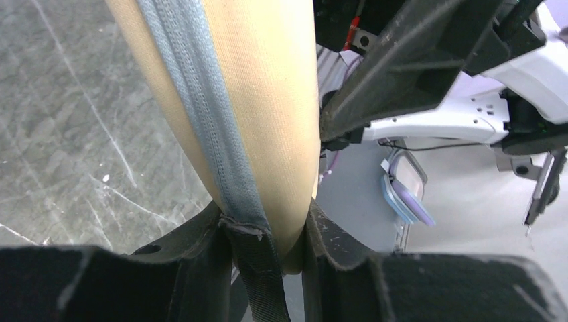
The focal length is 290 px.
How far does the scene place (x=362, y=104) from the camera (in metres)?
0.11

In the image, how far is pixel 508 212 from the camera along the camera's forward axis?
109.0 centimetres

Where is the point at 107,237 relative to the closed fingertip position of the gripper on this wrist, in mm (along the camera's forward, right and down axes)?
(159, -183, 63)

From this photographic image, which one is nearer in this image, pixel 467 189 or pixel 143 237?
pixel 143 237

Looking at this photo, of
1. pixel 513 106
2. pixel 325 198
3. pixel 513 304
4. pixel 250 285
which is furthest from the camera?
pixel 325 198

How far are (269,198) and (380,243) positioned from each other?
0.72 metres

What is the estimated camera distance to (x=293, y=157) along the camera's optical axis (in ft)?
0.28

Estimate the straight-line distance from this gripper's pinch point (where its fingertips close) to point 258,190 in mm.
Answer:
63

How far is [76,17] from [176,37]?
1.149ft

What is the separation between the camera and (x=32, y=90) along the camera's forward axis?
0.28 meters

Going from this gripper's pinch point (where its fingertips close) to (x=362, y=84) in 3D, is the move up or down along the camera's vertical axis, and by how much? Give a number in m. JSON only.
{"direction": "up", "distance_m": 0.046}

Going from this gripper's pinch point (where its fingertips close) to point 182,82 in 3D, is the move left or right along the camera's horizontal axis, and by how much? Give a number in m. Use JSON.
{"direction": "left", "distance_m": 0.018}

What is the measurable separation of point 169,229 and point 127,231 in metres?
0.05

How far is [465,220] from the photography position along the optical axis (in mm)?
1190

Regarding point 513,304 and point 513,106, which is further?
point 513,106

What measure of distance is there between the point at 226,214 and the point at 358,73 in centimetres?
6.9

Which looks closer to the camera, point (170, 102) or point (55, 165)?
point (170, 102)

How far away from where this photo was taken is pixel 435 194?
113.3 centimetres

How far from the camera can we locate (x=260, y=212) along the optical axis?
0.09m

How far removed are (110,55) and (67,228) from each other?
198 mm

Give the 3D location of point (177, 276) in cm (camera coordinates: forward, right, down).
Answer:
(6.1, -2.2, 2.4)

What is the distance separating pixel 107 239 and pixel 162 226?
6.0cm

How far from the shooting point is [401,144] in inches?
32.74

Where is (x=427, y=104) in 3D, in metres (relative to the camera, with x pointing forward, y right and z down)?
(0.141, 0.071, -0.028)

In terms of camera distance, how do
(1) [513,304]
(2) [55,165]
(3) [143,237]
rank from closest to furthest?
(1) [513,304], (2) [55,165], (3) [143,237]

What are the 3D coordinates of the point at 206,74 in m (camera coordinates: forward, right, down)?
(0.067, -0.018, -0.020)

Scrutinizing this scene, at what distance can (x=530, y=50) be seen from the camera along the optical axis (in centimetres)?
24.0
